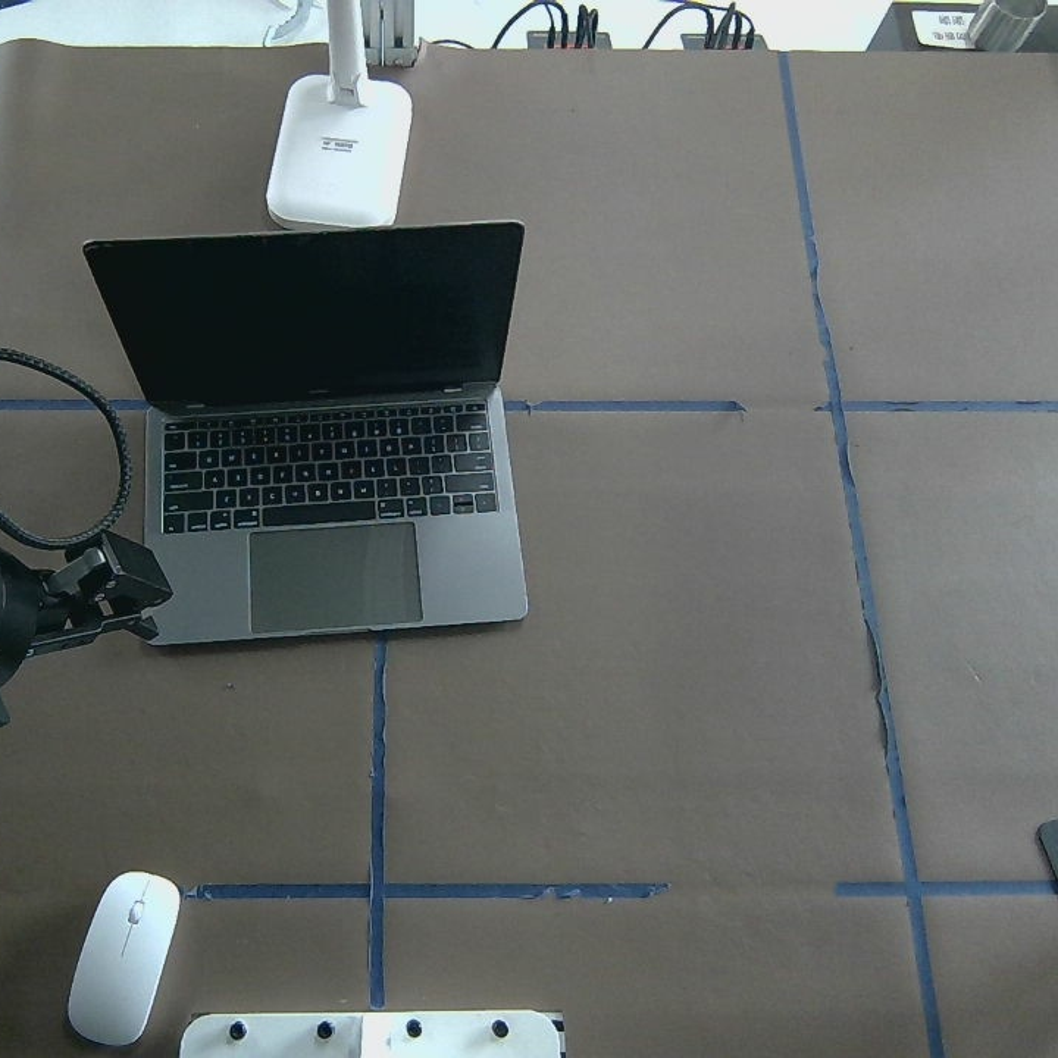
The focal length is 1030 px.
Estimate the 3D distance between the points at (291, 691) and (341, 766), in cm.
7.1
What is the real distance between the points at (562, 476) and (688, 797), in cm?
27.7
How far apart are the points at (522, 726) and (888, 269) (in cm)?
55.1
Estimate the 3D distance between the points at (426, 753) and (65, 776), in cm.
27.7
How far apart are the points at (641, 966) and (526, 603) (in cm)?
27.9
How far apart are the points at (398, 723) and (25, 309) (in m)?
0.51
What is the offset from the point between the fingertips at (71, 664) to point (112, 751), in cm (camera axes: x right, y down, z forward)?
-4.4, 9.8, 23.4
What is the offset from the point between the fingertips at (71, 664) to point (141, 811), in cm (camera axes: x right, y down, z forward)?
-1.8, 14.0, 21.8
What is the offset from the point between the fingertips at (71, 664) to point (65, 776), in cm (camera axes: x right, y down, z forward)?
-7.9, 11.6, 23.0
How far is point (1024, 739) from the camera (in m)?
0.80
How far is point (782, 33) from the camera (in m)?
1.19
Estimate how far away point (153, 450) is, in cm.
86.9
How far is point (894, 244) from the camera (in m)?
0.97
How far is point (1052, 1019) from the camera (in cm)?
73.3
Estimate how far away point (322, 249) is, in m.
0.98
